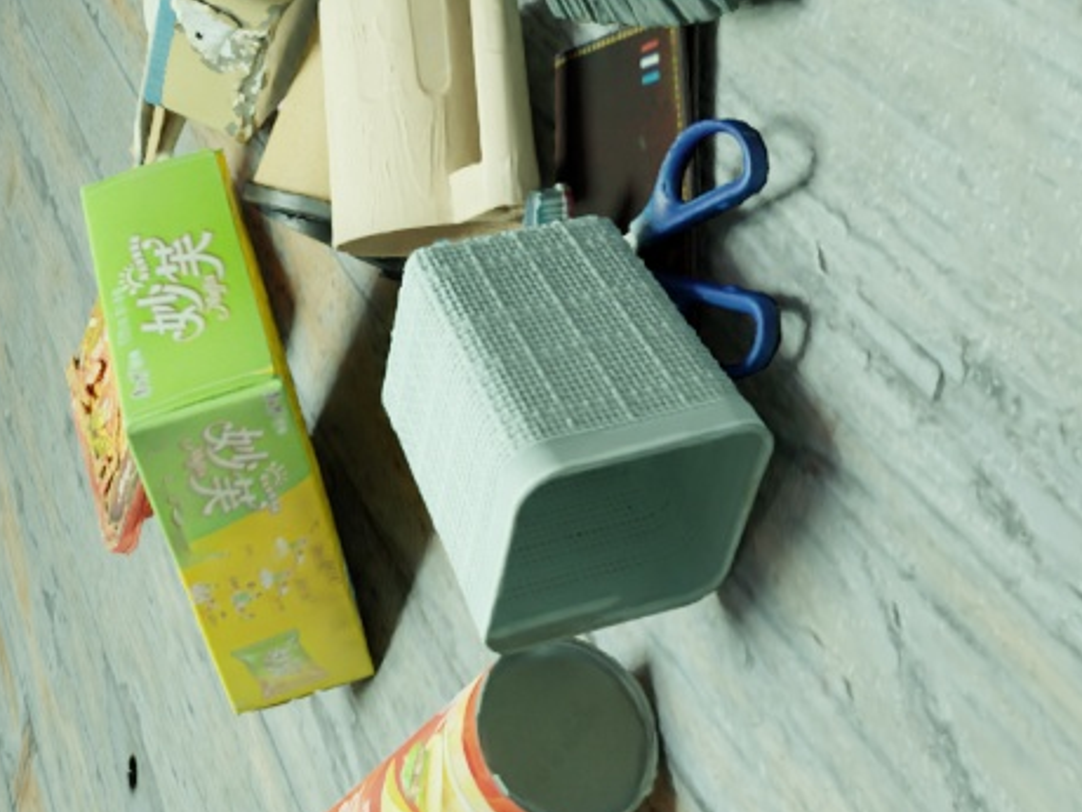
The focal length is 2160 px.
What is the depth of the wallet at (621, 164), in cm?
79.3
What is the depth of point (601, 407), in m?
0.670
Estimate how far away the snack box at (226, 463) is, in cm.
97.6
